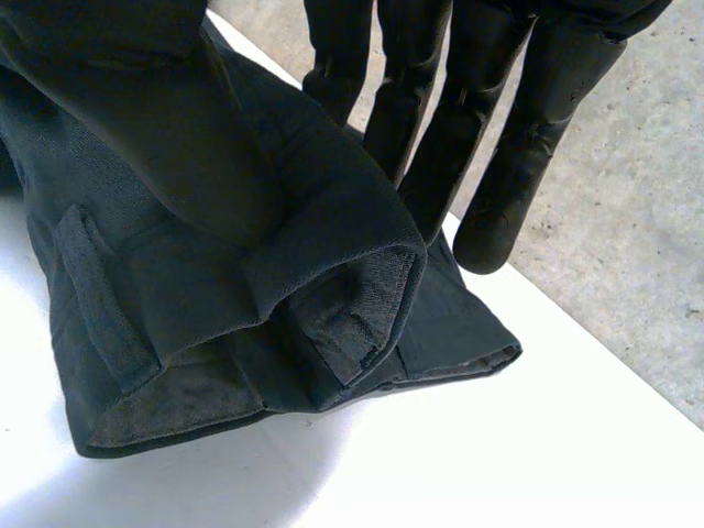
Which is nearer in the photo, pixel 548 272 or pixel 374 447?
pixel 374 447

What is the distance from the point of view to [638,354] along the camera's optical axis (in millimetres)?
584

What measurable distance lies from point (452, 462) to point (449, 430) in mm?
20

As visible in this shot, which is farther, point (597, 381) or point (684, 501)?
point (597, 381)

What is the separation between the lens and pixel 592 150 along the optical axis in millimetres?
578

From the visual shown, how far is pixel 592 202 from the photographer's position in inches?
23.11

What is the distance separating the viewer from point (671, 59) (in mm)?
522

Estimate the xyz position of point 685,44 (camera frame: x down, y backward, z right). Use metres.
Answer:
(-0.258, -0.514, 0.404)

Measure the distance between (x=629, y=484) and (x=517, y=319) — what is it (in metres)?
0.18

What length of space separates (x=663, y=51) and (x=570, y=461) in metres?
0.51

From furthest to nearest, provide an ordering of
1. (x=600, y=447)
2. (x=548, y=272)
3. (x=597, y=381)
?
(x=548, y=272), (x=597, y=381), (x=600, y=447)

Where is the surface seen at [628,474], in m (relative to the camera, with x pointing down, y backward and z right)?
(0.171, -0.342, 0.224)

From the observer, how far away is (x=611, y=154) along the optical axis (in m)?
0.57

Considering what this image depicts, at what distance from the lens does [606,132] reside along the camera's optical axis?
0.57 metres

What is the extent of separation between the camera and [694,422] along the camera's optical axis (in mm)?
561

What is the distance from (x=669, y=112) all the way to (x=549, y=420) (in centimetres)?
43.9

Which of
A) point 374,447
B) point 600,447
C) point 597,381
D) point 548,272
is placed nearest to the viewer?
point 374,447

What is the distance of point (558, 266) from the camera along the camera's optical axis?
2.033ft

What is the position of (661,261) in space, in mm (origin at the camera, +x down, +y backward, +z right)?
(1, -556, 406)

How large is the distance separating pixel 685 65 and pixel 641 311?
309 mm

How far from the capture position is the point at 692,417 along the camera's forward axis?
0.56 metres

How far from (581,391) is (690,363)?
10.04 inches

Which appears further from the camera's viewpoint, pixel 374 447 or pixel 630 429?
pixel 630 429
